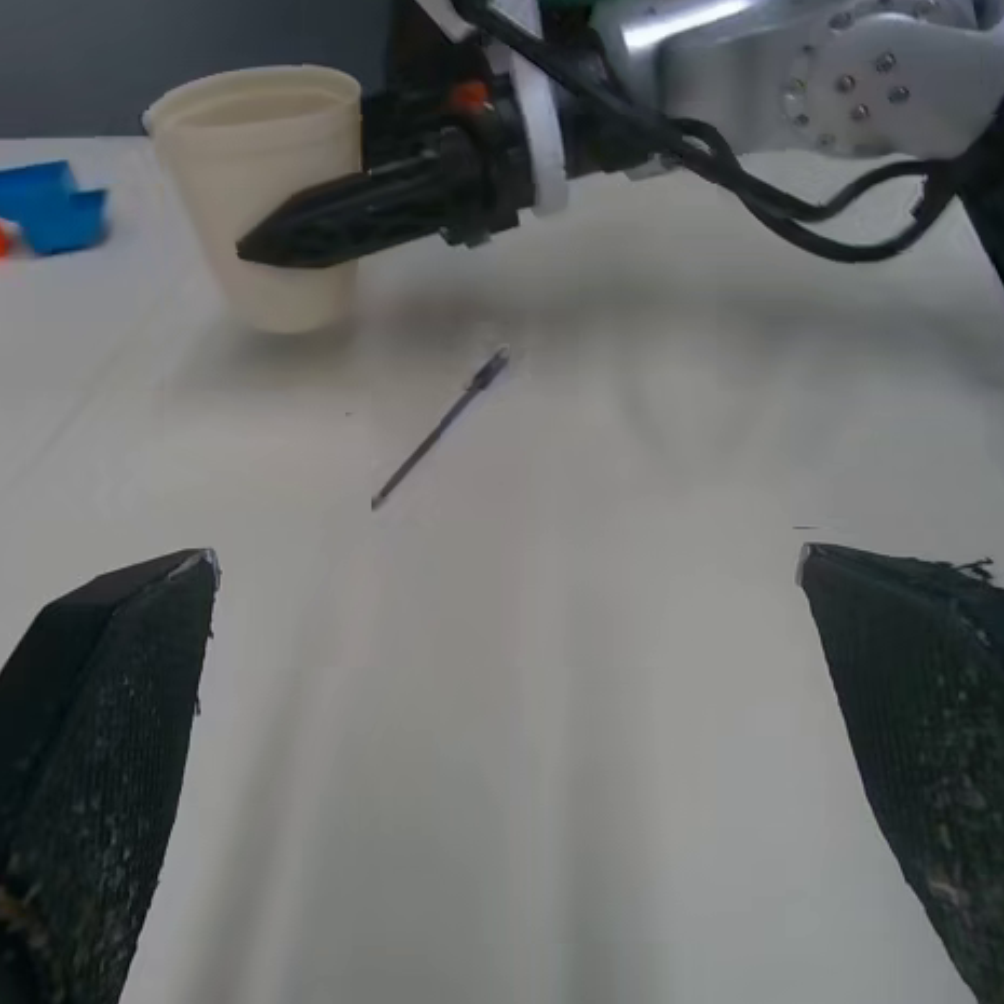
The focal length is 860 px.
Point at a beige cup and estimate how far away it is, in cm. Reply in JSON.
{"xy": [247, 139], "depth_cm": 27.1}
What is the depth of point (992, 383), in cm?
32.9
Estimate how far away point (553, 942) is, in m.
0.195
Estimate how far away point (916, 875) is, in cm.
7.9
